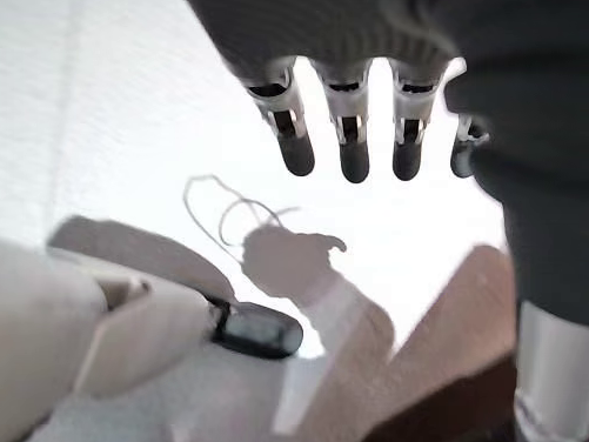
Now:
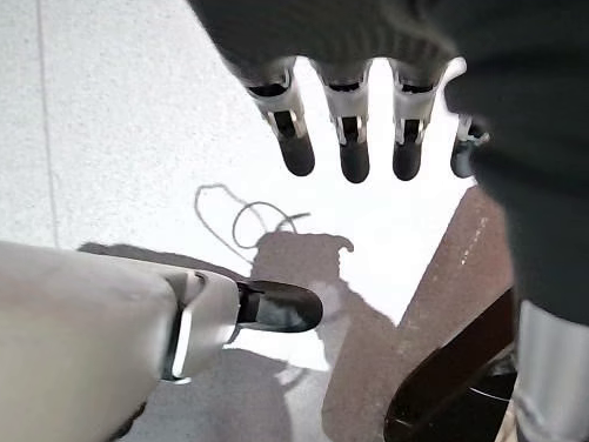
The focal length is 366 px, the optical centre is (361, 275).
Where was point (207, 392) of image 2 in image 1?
[166, 404]
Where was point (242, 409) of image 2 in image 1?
[199, 429]
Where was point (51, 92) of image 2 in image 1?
[76, 71]
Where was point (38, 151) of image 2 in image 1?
[49, 126]
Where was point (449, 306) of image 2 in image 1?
[433, 360]
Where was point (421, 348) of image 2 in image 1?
[396, 398]
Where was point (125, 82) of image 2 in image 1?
[152, 76]
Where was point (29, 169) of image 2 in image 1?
[36, 143]
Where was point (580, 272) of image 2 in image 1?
on the gripper
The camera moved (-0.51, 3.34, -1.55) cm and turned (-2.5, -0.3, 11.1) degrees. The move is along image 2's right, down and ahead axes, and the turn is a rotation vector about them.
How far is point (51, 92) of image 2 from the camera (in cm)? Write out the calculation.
In image 1: (76, 71)
Lens distortion: small
Corrected for the turn = (76, 71) rotated by (2.5, 0.3, -11.1) degrees = (37, 111)
Disparity in y = 111 - 92 = 19 px
Pixels from centre = 111 - 275 = -164 px
Depth = (focal length * move down - pixels from centre * move ahead) / disparity = (366 * 3.34 - (-164) * (-1.55)) / 19 = (1222.44 - 254.2) / 19 = 968.24 / 19 = 51.0 cm
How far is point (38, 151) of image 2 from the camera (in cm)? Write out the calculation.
In image 1: (49, 126)
Lens distortion: small
Corrected for the turn = (49, 126) rotated by (2.5, 0.3, -11.1) degrees = (23, 172)
Disparity in y = 172 - 151 = 21 px
Pixels from centre = 172 - 275 = -103 px
Depth = (focal length * move down - pixels from centre * move ahead) / disparity = (366 * 3.34 - (-103) * (-1.55)) / 21 = (1222.44 - 159.65) / 21 = 1062.79 / 21 = 50.6 cm
